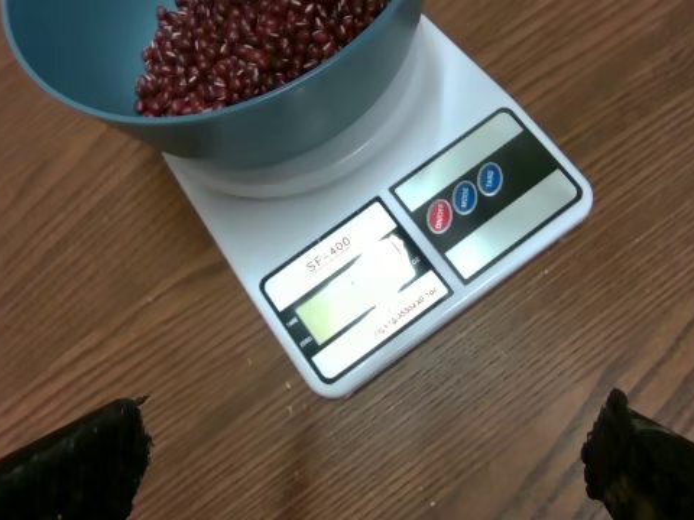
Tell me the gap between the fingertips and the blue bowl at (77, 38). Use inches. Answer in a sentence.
The distance separating the blue bowl at (77, 38) from the fingertips is 8.2 in.
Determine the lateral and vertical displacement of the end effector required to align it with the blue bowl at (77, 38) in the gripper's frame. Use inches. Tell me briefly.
You'd move 5.0 in to the left and 2.8 in up.
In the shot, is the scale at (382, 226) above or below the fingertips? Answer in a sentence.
In the shot, the scale at (382, 226) is above the fingertips.
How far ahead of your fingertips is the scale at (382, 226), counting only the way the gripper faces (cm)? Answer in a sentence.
Moving straight along its axis, the tool tip reaches the level of the scale at (382, 226) after 12.6 cm.
